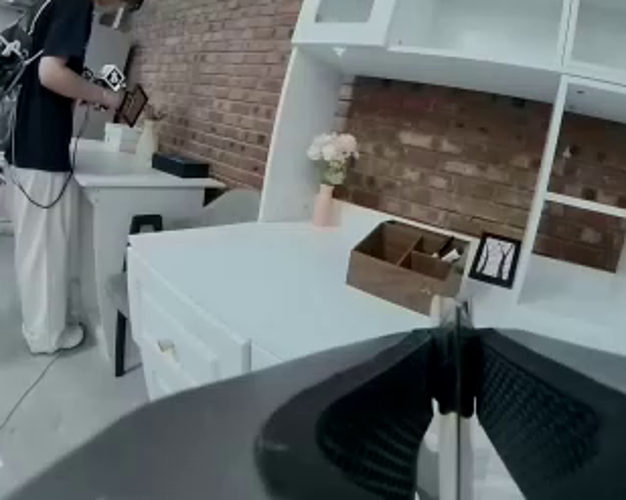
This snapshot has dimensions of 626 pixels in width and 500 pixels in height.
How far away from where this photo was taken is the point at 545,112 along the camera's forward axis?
62.2 centimetres

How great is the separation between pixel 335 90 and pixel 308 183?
319 mm

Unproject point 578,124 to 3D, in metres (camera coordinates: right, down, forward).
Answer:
(0.700, -0.330, 0.564)

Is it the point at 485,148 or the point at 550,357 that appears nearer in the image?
the point at 550,357

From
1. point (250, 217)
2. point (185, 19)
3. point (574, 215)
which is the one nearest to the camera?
point (574, 215)

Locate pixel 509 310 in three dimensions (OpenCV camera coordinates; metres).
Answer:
(0.383, 0.144, 0.543)

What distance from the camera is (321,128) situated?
95.9 centimetres

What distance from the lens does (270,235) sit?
2.780 ft

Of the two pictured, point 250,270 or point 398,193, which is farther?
point 398,193

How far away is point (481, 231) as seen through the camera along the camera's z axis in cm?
82.0

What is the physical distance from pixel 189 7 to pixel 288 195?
5.436 feet

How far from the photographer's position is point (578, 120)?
56.2 centimetres

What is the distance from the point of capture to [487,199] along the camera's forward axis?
789mm

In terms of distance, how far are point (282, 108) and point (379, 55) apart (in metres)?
0.306

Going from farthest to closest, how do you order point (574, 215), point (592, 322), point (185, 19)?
point (185, 19), point (574, 215), point (592, 322)

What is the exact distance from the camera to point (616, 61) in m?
0.418

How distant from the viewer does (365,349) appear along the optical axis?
107 mm

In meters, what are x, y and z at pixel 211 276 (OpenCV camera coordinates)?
(-0.183, 0.049, 0.598)

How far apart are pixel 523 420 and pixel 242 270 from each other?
0.593 metres

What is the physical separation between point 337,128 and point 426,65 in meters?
0.489

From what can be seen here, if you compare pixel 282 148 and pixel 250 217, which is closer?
pixel 282 148

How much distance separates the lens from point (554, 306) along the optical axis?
531mm
